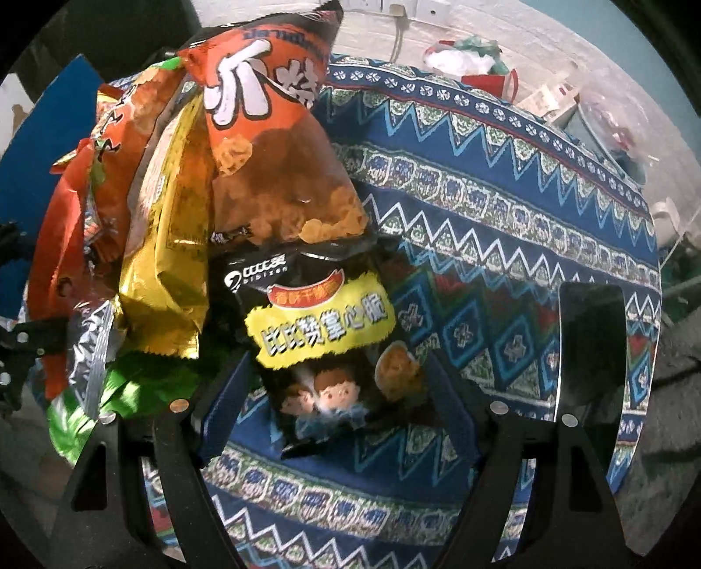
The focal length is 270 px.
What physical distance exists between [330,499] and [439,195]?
0.191 meters

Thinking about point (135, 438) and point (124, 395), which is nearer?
point (135, 438)

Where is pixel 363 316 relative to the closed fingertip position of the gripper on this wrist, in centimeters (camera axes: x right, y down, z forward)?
(0.9, -2.3, -2.1)

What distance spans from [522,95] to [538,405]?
2.258 feet

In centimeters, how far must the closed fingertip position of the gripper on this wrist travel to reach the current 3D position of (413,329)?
4.3

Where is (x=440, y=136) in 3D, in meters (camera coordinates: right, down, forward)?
(0.070, -0.101, 0.157)

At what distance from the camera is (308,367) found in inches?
4.04

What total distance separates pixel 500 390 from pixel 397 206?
0.127 m

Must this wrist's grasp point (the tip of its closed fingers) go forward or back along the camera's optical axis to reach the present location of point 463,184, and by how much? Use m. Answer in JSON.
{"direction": "forward", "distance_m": 0.026}

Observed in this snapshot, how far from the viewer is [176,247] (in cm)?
10.1

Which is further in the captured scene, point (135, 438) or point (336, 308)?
point (336, 308)

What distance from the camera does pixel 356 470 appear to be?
4.67 inches

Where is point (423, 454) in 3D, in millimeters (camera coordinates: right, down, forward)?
(45, 93, 120)

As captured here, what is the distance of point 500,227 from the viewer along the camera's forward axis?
151 millimetres

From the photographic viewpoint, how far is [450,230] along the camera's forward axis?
0.503 ft

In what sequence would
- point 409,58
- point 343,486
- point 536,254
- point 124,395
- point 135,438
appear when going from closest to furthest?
point 135,438
point 124,395
point 343,486
point 536,254
point 409,58

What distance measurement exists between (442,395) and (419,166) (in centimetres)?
13.8

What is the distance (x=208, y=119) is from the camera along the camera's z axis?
0.089m

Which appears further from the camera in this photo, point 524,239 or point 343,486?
point 524,239

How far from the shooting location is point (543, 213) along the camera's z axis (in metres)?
0.148

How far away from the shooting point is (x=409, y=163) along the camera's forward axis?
0.524 feet

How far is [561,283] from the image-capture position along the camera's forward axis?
0.132 metres

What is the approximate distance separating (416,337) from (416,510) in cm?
10.5

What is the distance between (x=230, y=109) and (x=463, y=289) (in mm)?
149

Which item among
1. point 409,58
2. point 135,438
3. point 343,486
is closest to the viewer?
point 135,438

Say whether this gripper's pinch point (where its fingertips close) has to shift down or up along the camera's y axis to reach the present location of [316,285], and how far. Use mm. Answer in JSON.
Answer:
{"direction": "up", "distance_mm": 36}

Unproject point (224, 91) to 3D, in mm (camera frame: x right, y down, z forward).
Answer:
(-46, -78, 82)
